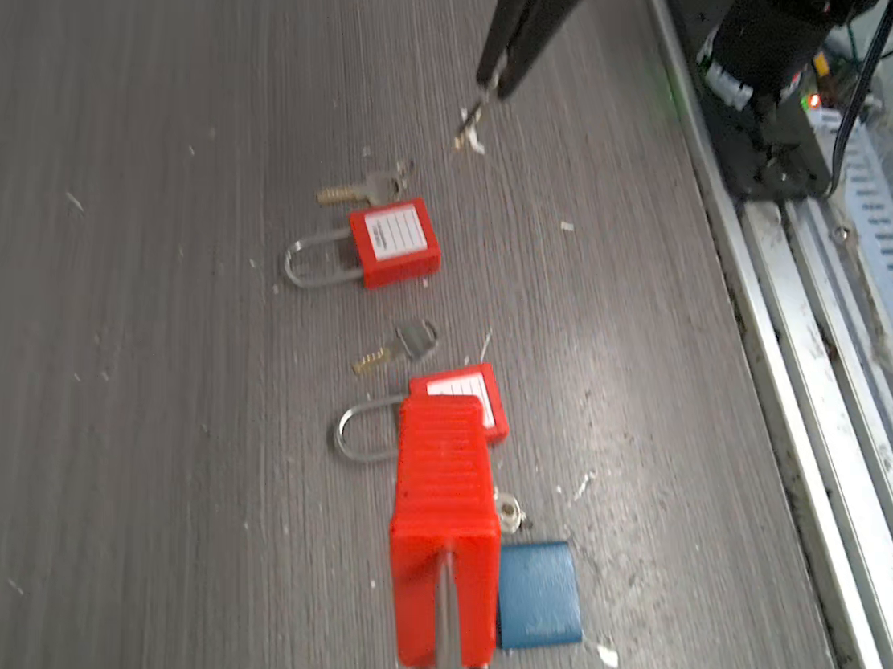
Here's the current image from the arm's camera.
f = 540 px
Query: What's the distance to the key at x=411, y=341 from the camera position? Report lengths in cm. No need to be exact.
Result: Estimated at 31 centimeters.
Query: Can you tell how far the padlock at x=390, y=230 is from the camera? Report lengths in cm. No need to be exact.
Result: Close to 31 centimeters.
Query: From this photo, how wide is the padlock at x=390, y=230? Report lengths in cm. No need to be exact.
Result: 4 centimeters wide.
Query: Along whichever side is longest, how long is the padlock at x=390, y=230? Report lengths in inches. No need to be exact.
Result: It comes to about 4 inches.
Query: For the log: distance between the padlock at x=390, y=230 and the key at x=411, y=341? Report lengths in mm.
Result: Roughly 61 millimeters.
